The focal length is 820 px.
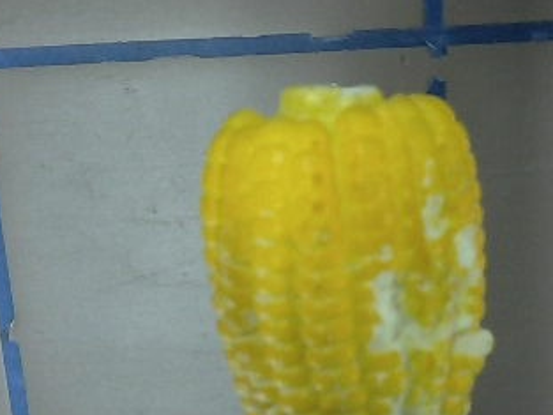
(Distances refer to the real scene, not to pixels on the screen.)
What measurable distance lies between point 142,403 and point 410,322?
14.44 inches

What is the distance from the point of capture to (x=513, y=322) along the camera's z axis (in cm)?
45.5

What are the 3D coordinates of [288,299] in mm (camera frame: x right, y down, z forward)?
(2, 15, 135)

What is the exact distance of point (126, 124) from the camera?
427 millimetres

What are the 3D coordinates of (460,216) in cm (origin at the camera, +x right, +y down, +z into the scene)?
(3.1, 0.1, 13.9)

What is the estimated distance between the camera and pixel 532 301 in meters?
0.451

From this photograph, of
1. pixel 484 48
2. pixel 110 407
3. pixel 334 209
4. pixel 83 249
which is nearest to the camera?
pixel 334 209

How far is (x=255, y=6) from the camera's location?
407 mm

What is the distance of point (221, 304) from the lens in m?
0.147

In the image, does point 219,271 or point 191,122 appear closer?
point 219,271

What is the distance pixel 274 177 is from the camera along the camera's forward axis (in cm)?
13.5

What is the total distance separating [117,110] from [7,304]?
129 mm

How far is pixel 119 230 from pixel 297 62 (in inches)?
5.20

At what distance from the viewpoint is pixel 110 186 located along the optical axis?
437mm

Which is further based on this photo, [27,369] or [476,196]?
[27,369]

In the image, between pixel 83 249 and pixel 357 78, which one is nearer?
pixel 357 78

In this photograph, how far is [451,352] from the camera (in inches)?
5.63

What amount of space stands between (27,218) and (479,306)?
1.128 feet

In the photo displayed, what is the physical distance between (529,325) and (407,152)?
350 millimetres

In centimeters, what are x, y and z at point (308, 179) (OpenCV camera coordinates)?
(0.5, -0.5, 13.3)

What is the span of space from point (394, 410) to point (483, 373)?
346 mm

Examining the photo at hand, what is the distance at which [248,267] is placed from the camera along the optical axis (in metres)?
0.138

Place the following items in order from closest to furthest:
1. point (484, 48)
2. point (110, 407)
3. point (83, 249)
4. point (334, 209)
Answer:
1. point (334, 209)
2. point (484, 48)
3. point (83, 249)
4. point (110, 407)
